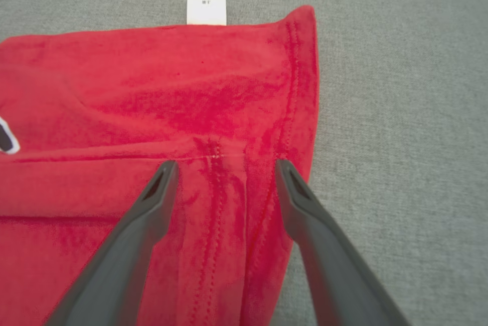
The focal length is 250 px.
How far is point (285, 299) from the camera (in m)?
0.104
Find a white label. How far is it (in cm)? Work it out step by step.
Pixel: (206, 4)
Edges: (187, 5), (225, 5)
Size in pixels = 225 − 187 = 38 px
Real size ≈ 2.6 cm
Distance = focal length × real size ÷ size in pixels = 250 × 2.6 ÷ 38 = 17.1 cm
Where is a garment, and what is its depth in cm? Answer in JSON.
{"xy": [96, 118], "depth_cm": 12.9}
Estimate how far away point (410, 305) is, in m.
0.102
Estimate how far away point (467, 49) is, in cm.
17.2
